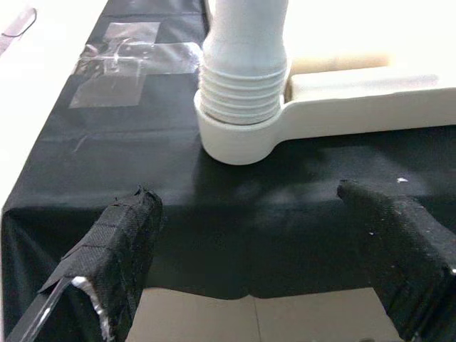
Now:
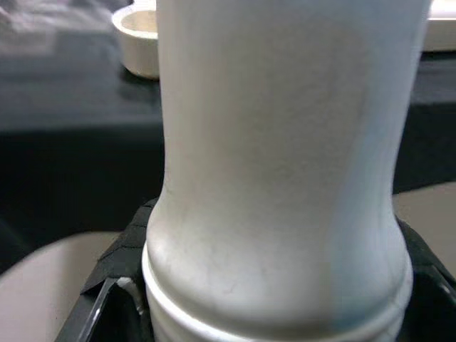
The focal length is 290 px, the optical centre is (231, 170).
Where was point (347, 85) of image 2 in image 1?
out of view
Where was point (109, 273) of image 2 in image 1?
on the gripper
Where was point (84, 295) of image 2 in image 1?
on the gripper
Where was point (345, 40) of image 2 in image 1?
out of view
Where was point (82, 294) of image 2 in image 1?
on the gripper
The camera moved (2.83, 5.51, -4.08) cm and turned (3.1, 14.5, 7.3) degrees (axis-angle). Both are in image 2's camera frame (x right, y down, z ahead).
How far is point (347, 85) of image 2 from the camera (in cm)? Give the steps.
Same point in image 1: out of view, so can't triangulate
Depth by eye: about 5.6 cm
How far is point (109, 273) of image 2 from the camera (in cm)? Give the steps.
Same point in image 1: it moves with the camera, so can't triangulate
Depth by eye: about 6.0 cm
